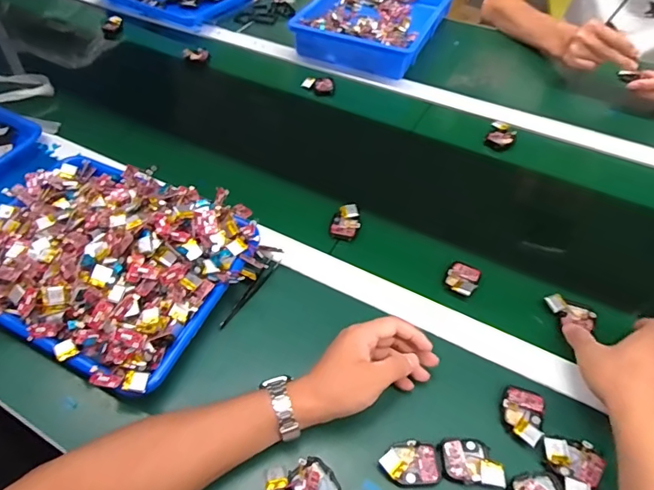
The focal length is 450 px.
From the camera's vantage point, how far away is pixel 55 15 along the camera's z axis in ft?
3.48

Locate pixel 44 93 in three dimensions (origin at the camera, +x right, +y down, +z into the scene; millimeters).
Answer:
(-497, -267, 750)

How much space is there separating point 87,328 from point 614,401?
49.4cm

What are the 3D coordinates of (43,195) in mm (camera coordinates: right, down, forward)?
(-381, -67, 574)

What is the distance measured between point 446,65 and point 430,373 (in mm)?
635

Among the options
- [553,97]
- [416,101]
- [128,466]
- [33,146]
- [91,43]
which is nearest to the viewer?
[128,466]

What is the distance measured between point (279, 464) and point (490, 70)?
2.640ft

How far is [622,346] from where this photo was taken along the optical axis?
446mm

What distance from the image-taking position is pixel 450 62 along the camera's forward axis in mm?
890

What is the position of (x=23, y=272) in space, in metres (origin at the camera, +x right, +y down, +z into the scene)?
(-0.328, 0.029, 0.458)

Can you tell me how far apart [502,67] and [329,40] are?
0.34m

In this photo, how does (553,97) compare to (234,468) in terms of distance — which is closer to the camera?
(234,468)

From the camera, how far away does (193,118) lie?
105.4 centimetres

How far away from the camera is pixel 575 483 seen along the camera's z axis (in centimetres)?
41.7

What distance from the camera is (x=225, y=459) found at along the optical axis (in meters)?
0.39

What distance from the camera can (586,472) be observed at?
424mm

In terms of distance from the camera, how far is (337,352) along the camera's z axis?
42.9 cm

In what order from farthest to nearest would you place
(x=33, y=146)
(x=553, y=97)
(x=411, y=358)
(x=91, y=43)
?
(x=91, y=43), (x=553, y=97), (x=33, y=146), (x=411, y=358)

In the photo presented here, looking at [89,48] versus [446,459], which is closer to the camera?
[446,459]

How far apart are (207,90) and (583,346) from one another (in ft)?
3.03

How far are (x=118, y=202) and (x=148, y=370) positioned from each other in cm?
21.8

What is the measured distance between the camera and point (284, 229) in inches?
49.14
